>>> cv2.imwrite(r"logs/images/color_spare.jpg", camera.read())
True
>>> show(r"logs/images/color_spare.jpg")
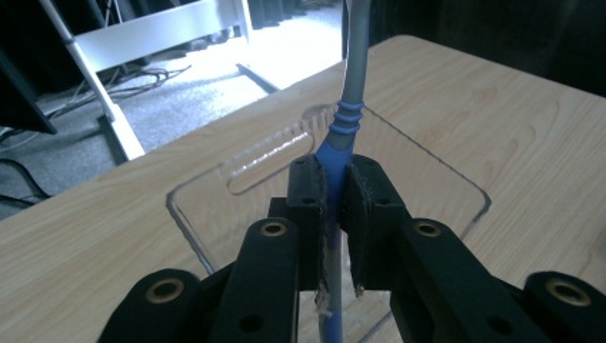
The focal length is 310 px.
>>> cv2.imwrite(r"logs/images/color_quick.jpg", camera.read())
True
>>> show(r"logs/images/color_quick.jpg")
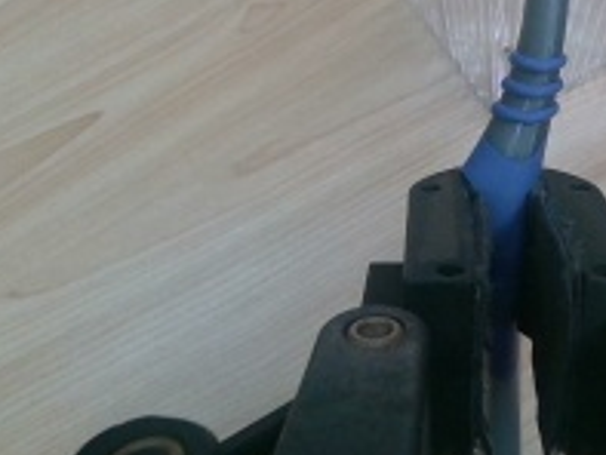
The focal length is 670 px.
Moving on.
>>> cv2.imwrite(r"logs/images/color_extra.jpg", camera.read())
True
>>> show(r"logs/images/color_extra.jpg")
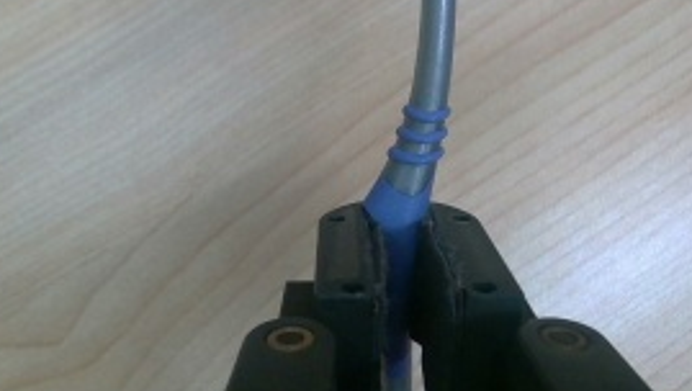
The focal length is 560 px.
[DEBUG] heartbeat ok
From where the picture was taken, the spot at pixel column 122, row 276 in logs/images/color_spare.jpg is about 231 millimeters away.
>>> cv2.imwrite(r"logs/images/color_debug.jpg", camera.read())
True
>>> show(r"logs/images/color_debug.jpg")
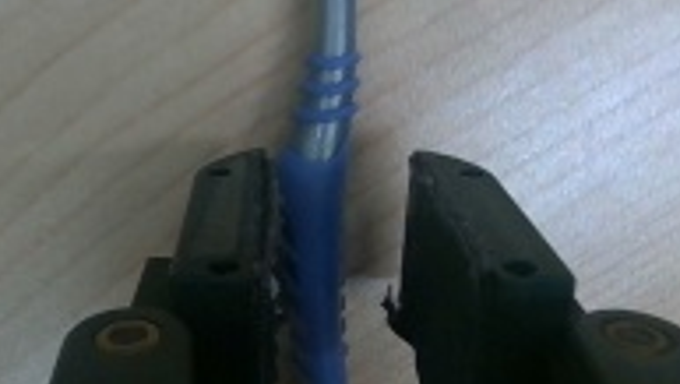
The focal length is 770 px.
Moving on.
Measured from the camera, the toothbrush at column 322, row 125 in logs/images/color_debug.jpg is 106 millimeters away.
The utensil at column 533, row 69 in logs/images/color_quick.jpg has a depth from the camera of 87 millimeters.
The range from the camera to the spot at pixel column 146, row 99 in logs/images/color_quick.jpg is 275 millimeters.
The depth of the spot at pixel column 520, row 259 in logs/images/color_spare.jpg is 220 millimeters.
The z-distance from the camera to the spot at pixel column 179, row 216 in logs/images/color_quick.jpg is 255 millimeters.
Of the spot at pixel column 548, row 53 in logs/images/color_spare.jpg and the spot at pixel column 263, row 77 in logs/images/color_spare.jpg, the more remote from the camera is the spot at pixel column 263, row 77 in logs/images/color_spare.jpg.
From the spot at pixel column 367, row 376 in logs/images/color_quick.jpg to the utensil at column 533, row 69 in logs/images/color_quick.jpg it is 49 millimeters.
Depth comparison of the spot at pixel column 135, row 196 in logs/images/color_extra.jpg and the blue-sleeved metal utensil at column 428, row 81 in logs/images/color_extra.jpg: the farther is the spot at pixel column 135, row 196 in logs/images/color_extra.jpg.
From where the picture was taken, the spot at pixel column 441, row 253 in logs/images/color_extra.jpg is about 89 millimeters away.
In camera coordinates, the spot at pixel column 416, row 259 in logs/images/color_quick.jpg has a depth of 82 millimeters.
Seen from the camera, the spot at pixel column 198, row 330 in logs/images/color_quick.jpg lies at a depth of 240 millimeters.
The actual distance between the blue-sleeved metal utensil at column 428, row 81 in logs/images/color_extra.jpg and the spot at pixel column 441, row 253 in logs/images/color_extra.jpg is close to 28 millimeters.
